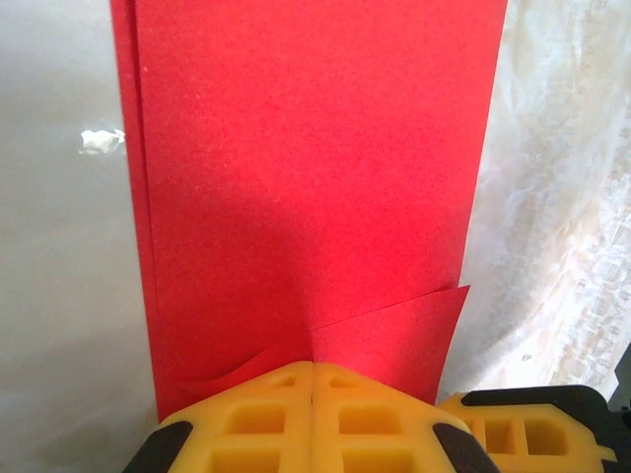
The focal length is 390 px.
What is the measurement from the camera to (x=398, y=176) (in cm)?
9.5

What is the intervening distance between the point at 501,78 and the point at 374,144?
5.7 cm

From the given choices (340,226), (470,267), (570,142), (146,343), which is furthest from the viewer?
(570,142)

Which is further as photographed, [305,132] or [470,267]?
[470,267]

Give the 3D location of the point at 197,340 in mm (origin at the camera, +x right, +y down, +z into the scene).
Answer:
(-21, 19, 72)

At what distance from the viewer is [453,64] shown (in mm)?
96

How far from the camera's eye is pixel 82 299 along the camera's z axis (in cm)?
5.7

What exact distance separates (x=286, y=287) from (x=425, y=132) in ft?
0.171

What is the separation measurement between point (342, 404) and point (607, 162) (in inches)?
8.55

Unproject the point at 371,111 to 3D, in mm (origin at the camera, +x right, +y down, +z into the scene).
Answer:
(13, -28, 83)

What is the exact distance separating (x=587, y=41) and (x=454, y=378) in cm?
13.9

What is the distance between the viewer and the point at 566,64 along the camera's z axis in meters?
0.140

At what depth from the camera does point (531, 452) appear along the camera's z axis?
103mm

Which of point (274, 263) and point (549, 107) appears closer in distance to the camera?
point (274, 263)

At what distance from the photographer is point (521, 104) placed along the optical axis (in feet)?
0.416

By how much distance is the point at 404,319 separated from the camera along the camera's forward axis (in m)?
0.113

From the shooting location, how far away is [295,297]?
8.4 cm

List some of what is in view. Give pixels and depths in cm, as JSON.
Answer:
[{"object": "paper", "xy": [305, 177], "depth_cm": 7.7}]
